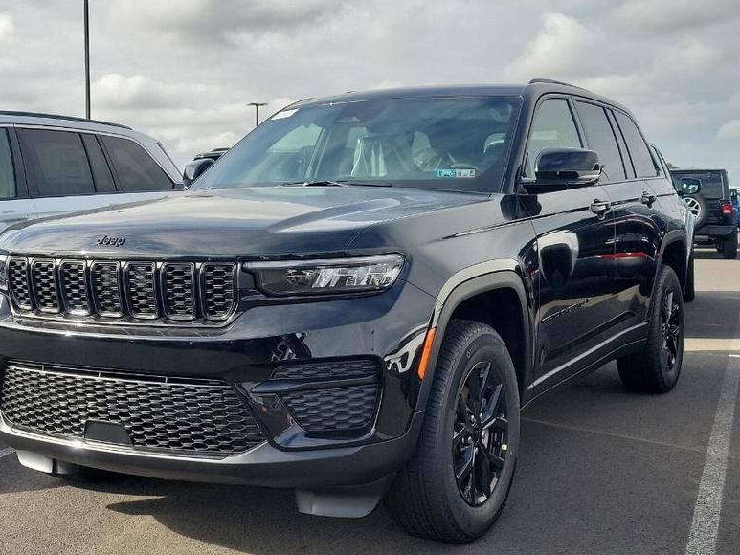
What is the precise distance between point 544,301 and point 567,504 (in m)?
0.89

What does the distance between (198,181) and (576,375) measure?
218 centimetres

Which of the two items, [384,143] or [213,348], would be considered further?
[384,143]

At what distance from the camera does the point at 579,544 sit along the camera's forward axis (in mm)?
3829

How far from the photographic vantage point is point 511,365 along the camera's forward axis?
4005mm

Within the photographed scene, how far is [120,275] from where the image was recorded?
3313mm

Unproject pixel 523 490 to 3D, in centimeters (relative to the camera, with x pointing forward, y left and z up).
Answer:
(450, -69, -96)

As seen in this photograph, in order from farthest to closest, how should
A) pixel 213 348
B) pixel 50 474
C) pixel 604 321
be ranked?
pixel 604 321, pixel 50 474, pixel 213 348

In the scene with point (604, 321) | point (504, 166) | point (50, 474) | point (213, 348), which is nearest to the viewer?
point (213, 348)

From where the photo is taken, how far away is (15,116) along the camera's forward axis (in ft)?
21.6

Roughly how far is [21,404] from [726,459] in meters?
3.42

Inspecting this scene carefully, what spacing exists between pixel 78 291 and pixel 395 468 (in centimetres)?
125

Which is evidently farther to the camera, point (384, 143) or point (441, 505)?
point (384, 143)

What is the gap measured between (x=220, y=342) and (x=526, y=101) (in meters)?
2.33

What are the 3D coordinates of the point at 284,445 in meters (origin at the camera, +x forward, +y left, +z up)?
(3.18, 0.27, -0.54)

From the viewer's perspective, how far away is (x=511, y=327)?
13.9ft

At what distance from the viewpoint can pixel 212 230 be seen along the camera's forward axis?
335 cm

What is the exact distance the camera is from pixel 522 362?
430 centimetres

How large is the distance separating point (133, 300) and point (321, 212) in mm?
743

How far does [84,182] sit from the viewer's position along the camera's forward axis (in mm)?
7050

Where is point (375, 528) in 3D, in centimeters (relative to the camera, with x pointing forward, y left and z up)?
(399, -2, -101)

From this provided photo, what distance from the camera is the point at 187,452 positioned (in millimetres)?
3268

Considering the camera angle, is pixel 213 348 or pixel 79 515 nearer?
pixel 213 348
